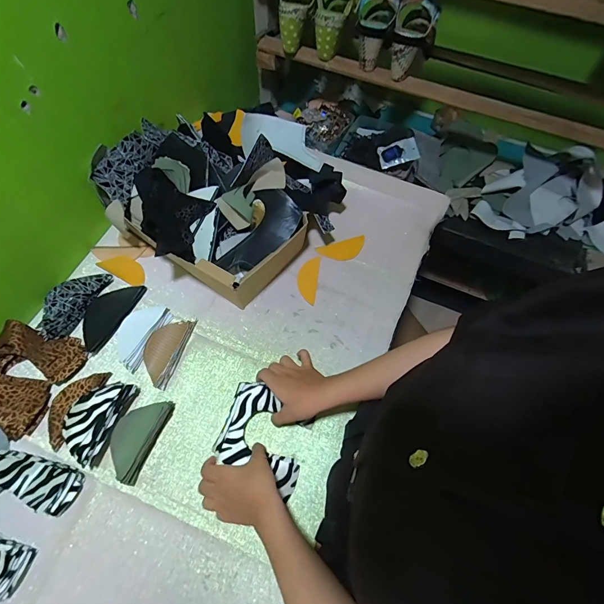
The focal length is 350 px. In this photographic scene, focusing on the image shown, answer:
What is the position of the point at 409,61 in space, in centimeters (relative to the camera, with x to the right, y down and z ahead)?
(21.3, -48.0, 70.3)

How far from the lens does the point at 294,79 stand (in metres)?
1.120

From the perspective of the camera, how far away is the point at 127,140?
627 millimetres

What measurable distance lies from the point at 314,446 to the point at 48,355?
17.91 inches

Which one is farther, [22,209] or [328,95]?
[328,95]

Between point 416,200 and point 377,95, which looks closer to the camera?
point 416,200

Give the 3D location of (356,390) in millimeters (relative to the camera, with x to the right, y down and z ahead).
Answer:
(75, 122, 481)

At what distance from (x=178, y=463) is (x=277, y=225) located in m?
0.420

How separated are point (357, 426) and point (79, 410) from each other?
394mm

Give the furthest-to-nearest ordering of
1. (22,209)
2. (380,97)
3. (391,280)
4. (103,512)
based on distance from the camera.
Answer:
(380,97) → (391,280) → (22,209) → (103,512)

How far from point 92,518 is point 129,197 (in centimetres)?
51.6

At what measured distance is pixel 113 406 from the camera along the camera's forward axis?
51.5cm

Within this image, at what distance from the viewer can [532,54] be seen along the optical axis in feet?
3.005

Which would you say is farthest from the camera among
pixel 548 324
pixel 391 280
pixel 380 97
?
pixel 380 97

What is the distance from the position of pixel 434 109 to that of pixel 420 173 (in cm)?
27.6

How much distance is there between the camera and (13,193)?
0.522 m

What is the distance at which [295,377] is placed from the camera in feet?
1.782

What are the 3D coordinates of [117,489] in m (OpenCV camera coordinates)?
(-0.273, 0.277, 0.506)

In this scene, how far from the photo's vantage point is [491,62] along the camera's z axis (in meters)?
0.788

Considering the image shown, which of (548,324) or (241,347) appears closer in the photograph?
(548,324)

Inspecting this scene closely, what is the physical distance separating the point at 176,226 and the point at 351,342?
1.233 feet

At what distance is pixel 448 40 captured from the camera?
3.018 feet

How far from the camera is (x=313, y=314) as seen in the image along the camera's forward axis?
0.654 meters
